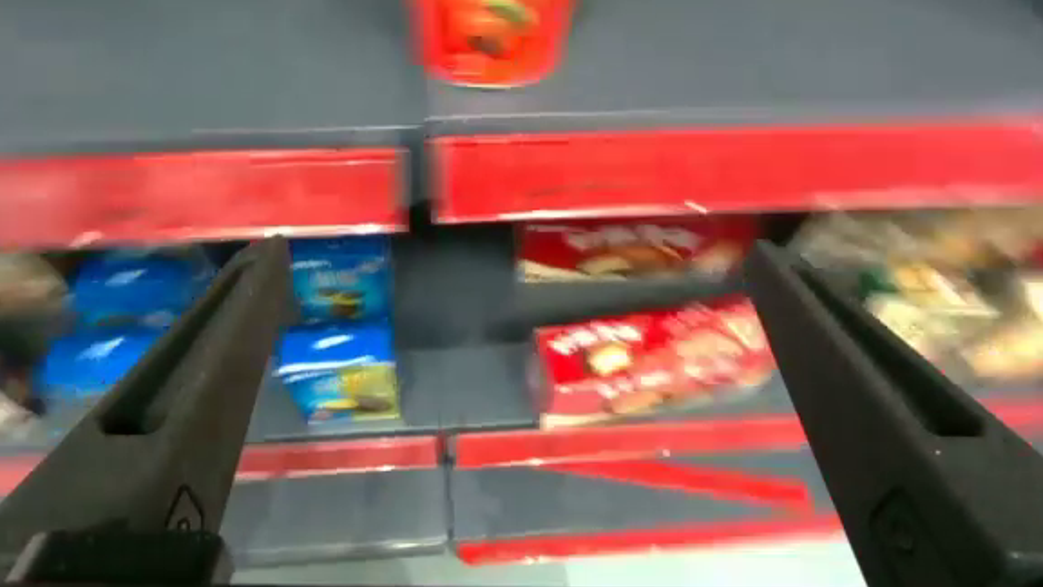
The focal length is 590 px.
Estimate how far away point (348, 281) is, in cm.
58.4
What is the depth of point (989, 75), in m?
0.290
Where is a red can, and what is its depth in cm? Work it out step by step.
Position in the image: (491, 15)
Edges: (417, 18), (569, 18)
Span in pixels = 569 − 417 = 152 px
Actual span ≈ 6.7 cm
Distance = focal length × actual span / span in pixels = 590 × 6.7 / 152 = 26.0 cm
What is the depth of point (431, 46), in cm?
26.7
